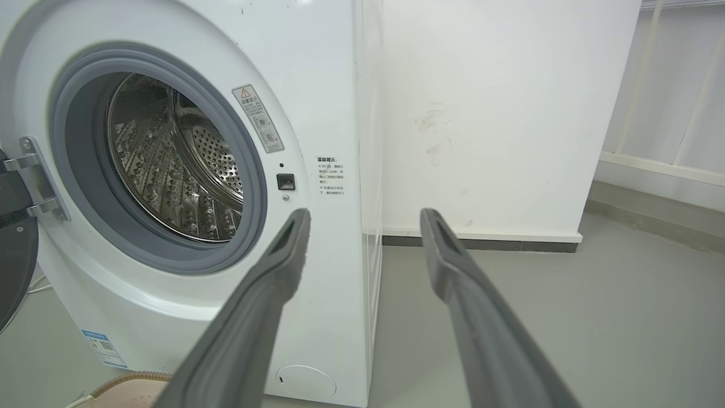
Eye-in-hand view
* **distance camera to the point at [427, 217]:** 0.10 m
* **the point at [543, 39] distance from the point at [498, 117]:** 0.23 m
* **true distance the point at [548, 26] to the point at [427, 217]:** 0.94 m
